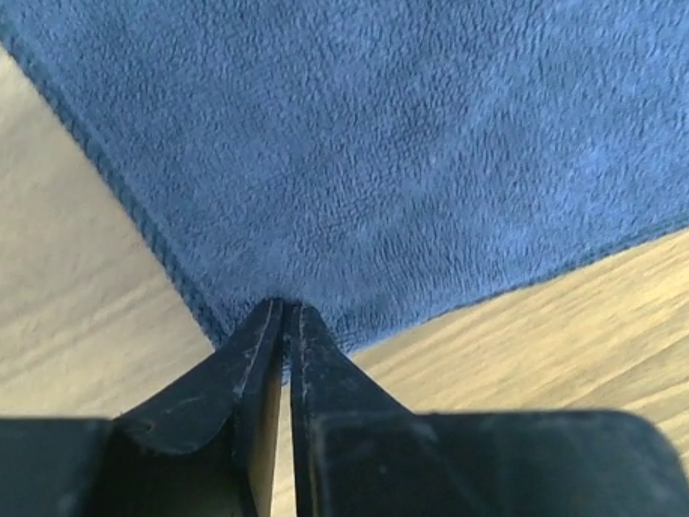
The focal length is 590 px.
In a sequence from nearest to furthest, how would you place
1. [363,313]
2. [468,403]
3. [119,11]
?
[119,11], [363,313], [468,403]

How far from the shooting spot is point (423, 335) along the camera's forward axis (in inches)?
6.34

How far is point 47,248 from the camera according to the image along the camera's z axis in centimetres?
13.2

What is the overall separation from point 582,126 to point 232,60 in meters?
0.08

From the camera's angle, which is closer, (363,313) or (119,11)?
(119,11)

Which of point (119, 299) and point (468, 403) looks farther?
point (468, 403)

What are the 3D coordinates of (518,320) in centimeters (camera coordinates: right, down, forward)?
(4.7, 1.7, 16.3)

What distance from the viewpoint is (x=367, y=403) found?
0.08 metres

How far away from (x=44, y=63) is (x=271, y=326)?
2.73 inches

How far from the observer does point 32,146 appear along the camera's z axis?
0.390 feet

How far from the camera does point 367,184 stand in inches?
5.33

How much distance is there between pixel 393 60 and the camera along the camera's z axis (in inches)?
4.77

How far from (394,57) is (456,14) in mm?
15

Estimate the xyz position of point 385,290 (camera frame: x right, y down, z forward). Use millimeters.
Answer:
(10, 8, 151)

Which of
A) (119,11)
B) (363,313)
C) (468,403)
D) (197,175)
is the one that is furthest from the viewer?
(468,403)

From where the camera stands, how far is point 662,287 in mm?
162

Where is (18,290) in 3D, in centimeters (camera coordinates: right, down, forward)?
(-7.9, 0.8, 13.8)

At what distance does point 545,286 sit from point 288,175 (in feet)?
0.24

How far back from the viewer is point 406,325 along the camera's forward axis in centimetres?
15.8

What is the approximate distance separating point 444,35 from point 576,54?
0.03 m

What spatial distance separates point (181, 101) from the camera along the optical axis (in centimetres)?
12.0

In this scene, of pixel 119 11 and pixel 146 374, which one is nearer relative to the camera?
pixel 119 11

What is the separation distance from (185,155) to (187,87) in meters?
0.01
